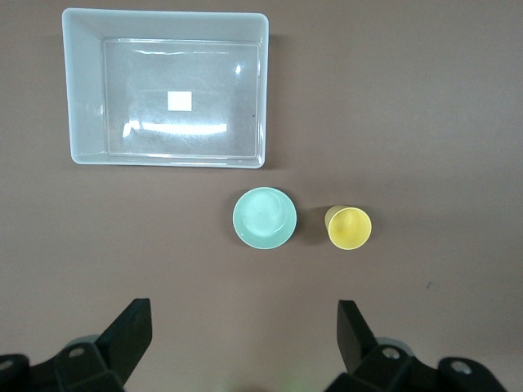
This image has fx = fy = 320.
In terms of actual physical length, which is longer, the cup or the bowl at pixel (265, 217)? The bowl.
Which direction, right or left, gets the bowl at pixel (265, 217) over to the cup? Right.
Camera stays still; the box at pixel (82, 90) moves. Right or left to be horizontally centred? Right.
